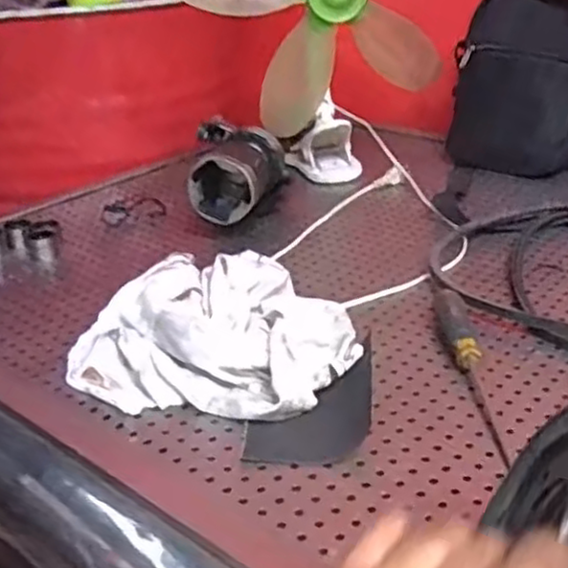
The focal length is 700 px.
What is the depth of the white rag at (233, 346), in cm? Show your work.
Endpoints: (75, 343), (362, 356)
Actual size ≈ 25.4 cm
Apparent size = √((362 - 75)² + (356 - 343)²) = 287 px
Distance = focal length × actual size / apparent size = 700 × 25.4 / 287 = 62.0 cm
